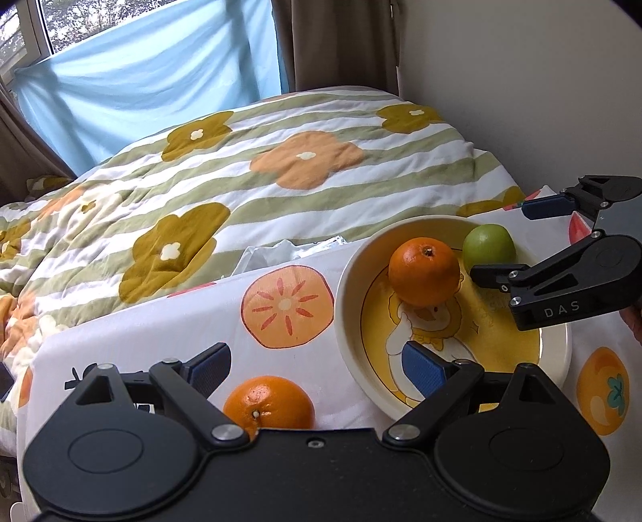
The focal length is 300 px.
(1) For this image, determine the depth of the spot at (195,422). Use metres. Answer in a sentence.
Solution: The depth is 0.064 metres.
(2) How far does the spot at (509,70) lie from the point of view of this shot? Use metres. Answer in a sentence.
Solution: That's 0.580 metres.
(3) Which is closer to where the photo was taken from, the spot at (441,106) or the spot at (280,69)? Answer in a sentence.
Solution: The spot at (441,106) is nearer the lens.
